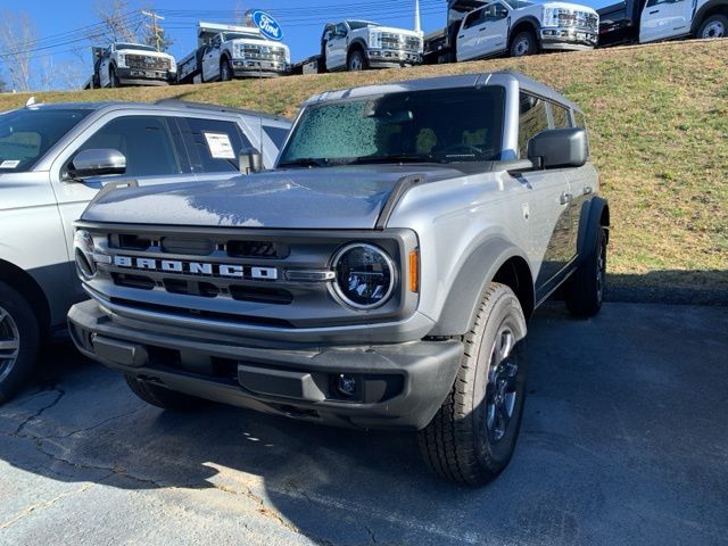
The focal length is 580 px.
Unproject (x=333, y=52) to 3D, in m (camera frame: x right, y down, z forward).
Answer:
(-0.99, -7.25, 19.00)

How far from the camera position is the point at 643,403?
347 cm

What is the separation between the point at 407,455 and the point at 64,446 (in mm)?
1886

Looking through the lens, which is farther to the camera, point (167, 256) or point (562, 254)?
point (562, 254)

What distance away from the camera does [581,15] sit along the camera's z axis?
48.0 ft

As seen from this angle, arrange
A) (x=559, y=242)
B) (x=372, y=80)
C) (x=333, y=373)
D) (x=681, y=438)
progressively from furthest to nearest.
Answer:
(x=372, y=80) > (x=559, y=242) > (x=681, y=438) > (x=333, y=373)

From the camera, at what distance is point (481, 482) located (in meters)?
2.57

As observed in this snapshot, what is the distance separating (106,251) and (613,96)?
12281 mm

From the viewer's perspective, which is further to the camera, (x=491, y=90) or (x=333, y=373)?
(x=491, y=90)

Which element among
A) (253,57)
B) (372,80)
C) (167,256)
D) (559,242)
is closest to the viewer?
(167,256)

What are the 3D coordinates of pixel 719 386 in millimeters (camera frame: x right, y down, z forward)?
(2275, 724, 3693)

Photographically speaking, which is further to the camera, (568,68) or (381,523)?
(568,68)

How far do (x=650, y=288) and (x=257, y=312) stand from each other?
200 inches

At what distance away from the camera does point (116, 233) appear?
2582 millimetres

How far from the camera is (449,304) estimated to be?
2.19 m

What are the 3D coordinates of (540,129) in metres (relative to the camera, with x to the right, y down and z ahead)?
(1.21, -0.99, 3.95)

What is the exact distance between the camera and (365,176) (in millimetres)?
2703

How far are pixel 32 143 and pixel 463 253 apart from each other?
341 cm

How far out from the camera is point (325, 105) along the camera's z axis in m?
3.96

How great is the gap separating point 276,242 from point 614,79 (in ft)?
42.9

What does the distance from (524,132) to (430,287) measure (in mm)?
1862

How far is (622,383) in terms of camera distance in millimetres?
3770

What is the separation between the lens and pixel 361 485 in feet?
8.86
